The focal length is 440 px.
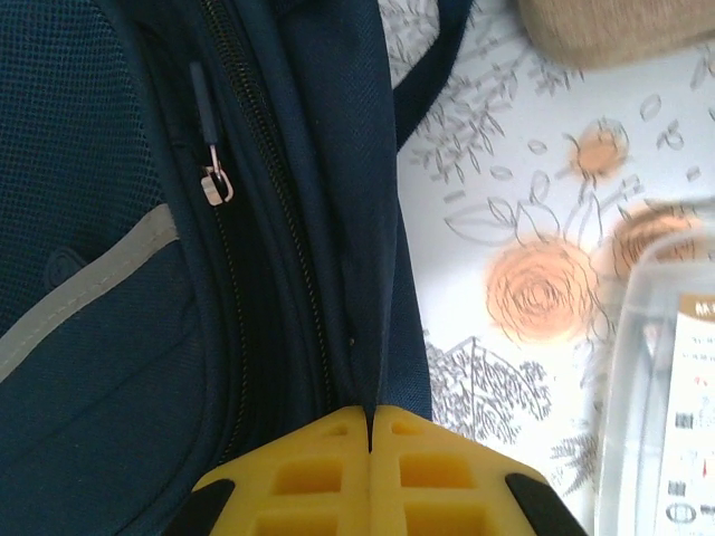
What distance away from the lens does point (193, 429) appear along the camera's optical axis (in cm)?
12.9

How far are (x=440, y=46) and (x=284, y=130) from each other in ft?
0.282

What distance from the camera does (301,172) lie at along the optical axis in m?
0.109

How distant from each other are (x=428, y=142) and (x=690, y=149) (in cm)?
9.1

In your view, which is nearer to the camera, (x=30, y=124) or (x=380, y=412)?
(x=380, y=412)

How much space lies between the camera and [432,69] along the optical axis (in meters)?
0.162

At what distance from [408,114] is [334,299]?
89 mm

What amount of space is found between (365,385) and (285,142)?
0.064 metres

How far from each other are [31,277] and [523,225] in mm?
178

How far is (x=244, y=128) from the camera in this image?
111 mm

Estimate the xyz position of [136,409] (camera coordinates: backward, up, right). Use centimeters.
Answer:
(-13.5, -4.4, -7.0)

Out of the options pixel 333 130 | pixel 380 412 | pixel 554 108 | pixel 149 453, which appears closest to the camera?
pixel 380 412

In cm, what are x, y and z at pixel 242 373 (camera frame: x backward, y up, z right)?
(-12.2, -2.9, -3.3)

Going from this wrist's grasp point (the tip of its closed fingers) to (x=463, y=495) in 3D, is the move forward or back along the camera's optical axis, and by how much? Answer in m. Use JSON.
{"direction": "back", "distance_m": 0.034}

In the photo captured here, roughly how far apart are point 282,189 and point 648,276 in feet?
0.394

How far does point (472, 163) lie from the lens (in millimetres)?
162

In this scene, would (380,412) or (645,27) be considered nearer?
(380,412)

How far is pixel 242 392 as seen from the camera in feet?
0.404

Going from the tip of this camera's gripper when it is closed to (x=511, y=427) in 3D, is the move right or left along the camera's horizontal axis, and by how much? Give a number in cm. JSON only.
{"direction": "right", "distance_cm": 5.5}

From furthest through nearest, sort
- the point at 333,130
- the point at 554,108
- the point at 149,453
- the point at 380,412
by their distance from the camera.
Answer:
the point at 554,108
the point at 149,453
the point at 333,130
the point at 380,412

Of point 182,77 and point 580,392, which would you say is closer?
point 182,77

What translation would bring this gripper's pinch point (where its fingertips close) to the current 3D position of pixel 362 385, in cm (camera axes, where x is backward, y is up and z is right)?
(-1.0, 0.6, -0.2)

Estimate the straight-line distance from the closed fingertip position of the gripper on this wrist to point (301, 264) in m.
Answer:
0.043

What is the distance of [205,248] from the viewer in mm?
114

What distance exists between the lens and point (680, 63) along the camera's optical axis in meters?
0.149

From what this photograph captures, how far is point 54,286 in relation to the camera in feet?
0.488

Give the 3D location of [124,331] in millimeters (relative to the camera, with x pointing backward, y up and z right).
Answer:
(-137, -20, -75)
